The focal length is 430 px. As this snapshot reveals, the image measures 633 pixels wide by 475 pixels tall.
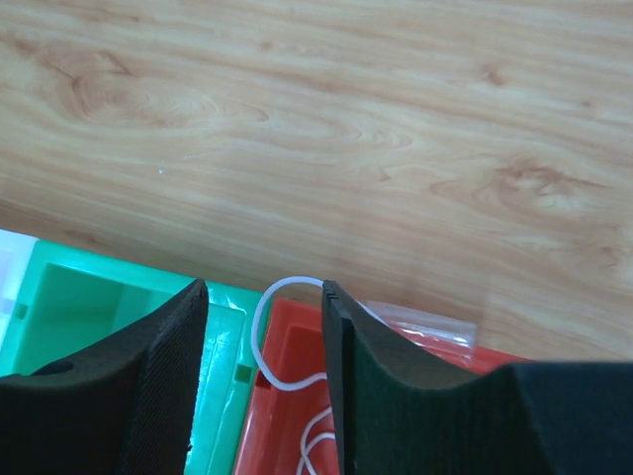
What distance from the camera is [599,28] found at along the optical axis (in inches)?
10.89

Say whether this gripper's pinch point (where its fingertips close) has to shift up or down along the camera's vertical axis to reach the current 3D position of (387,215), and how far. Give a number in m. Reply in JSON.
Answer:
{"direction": "up", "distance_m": 0.033}

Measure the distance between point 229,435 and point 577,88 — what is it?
10.99 inches

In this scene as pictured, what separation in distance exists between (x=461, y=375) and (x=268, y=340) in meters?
0.120

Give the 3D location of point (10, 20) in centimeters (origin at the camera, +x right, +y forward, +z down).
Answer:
(-24.0, 31.2, -17.1)

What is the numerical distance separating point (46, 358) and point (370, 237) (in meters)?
0.191

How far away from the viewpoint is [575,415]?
0.033m

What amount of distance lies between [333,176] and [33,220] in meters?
0.212

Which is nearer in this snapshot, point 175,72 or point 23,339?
point 23,339

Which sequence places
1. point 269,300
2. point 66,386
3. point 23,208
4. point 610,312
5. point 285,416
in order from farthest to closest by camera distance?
1. point 23,208
2. point 610,312
3. point 285,416
4. point 269,300
5. point 66,386

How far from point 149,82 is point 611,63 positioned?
0.300 meters

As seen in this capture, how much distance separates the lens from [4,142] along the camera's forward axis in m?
0.295

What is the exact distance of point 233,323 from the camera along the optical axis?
184mm

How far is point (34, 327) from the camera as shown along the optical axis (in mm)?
194

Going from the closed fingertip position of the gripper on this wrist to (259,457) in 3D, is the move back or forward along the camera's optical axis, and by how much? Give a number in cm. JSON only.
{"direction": "forward", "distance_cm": 2.8}

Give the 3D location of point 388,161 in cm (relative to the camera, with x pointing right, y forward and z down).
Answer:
(4.5, 27.2, -4.8)

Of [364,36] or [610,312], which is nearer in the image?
[610,312]

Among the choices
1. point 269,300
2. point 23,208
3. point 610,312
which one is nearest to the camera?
point 269,300

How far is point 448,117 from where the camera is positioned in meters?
0.274

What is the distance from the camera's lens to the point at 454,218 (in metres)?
0.264

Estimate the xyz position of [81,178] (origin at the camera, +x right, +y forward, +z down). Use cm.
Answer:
(-16.6, 28.6, -4.2)

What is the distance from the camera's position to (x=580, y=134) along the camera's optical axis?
10.51 inches

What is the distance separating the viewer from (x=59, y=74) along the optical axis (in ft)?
0.987

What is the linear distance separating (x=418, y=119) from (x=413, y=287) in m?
0.107

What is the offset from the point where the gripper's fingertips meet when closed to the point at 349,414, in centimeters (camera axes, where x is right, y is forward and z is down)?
(2.5, -5.6, 1.9)

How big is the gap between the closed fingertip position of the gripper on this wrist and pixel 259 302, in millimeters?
38
